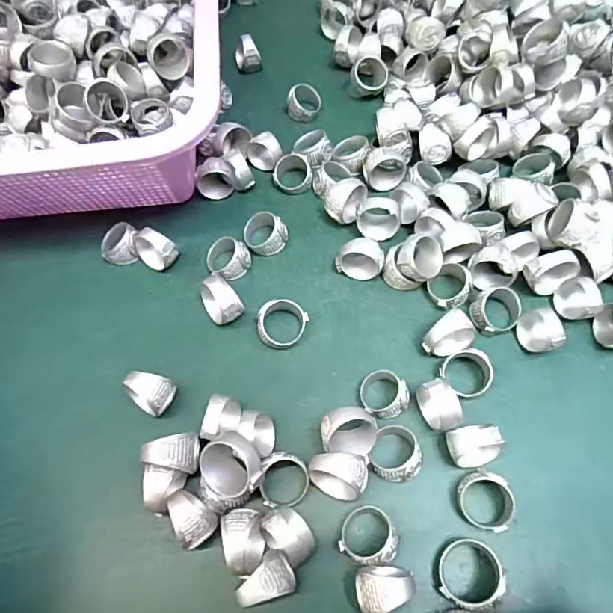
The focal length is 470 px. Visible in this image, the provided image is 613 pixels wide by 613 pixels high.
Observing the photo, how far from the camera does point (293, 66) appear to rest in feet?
1.22

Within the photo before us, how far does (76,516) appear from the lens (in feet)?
0.77

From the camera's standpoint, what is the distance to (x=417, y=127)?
0.30m

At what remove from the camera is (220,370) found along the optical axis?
0.26 meters

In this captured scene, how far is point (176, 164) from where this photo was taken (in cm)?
28.8

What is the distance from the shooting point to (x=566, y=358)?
0.838 feet

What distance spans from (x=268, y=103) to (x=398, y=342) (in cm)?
21.0

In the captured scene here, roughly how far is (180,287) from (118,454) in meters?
0.10

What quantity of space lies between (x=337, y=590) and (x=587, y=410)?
152mm

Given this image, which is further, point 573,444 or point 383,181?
point 383,181

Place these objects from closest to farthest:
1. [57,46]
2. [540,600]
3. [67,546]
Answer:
[540,600] < [67,546] < [57,46]

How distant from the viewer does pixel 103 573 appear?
0.730ft

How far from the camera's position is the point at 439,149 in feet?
0.99

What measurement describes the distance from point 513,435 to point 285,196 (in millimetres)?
197

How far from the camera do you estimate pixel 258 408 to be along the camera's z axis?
0.819 ft

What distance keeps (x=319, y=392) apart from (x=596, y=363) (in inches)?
5.85

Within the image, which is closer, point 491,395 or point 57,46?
point 491,395

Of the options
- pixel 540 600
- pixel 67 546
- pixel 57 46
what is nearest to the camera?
pixel 540 600

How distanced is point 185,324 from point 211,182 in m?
0.10

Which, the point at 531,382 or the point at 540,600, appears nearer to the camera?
the point at 540,600

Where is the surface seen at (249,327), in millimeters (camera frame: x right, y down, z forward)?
(-33, 12, 271)

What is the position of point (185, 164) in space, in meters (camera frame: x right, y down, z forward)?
(-0.074, -0.087, 0.292)

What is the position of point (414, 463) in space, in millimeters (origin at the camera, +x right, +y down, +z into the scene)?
(50, 72, 220)
